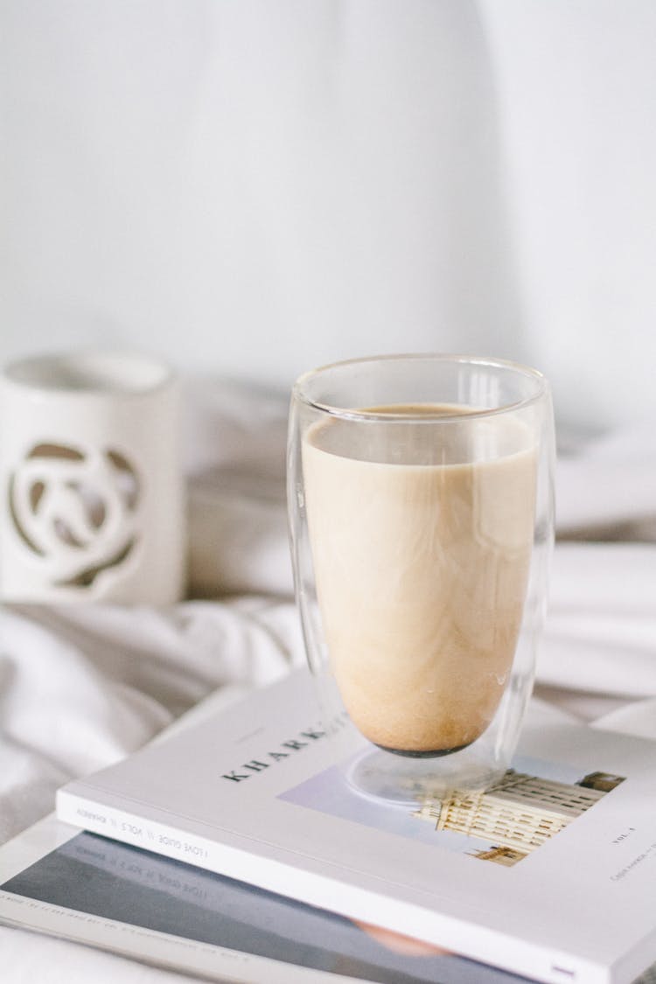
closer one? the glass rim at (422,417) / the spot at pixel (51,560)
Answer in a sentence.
Of the glass rim at (422,417) and the spot at pixel (51,560), nearest the camera position is the glass rim at (422,417).
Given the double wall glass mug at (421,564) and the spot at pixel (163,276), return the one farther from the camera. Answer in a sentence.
Measured from the camera, the farther of the double wall glass mug at (421,564) and the spot at pixel (163,276) is the spot at pixel (163,276).
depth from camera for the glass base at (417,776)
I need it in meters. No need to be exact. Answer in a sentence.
The distance from the camera to the glass base at (417,776) comes out to 0.62 metres.
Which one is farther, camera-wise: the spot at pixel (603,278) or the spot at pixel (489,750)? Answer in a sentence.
Between the spot at pixel (603,278) and the spot at pixel (489,750), the object deeper in the scene is the spot at pixel (603,278).
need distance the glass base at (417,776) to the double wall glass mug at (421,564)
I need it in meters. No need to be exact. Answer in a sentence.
The segment joining the glass base at (417,776) and the double wall glass mug at (421,564) has a length of 0.08 metres.
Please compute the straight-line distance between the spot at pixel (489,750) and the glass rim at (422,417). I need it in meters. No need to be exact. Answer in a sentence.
The Euclidean distance from the spot at pixel (489,750) to the glass rim at (422,417) measures 0.12 metres.
